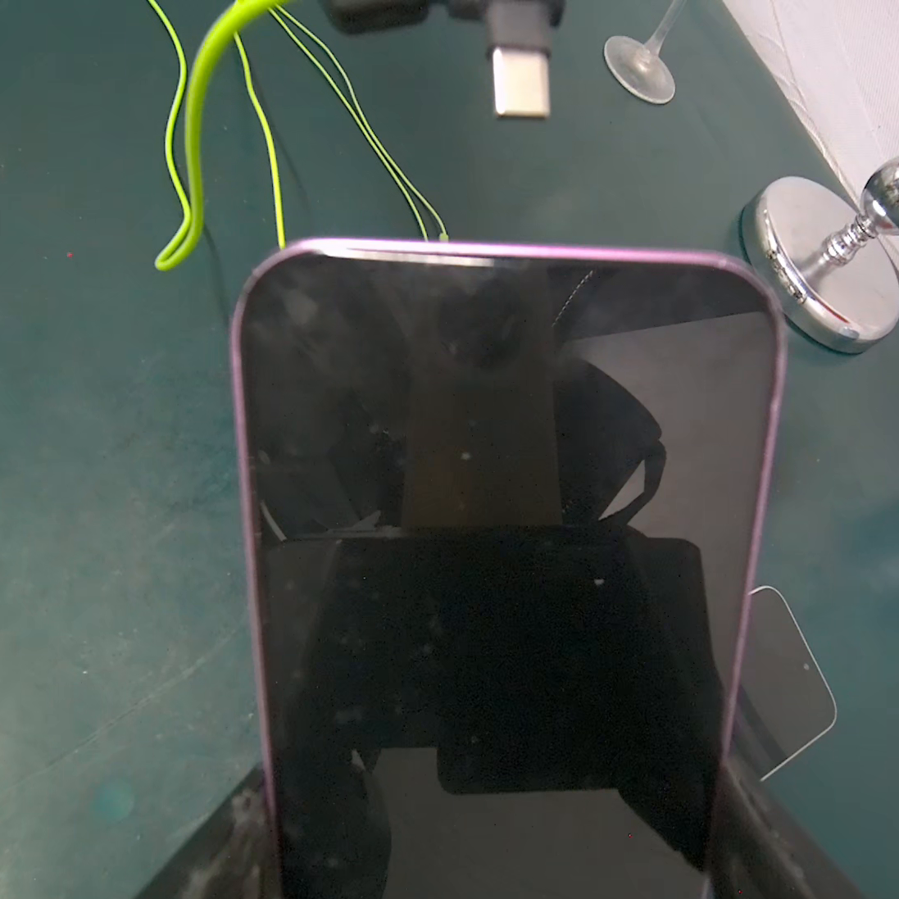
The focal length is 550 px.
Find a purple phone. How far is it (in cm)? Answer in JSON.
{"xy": [507, 415], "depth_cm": 7.8}
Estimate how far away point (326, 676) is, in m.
0.084
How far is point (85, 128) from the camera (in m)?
0.257
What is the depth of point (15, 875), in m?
0.161
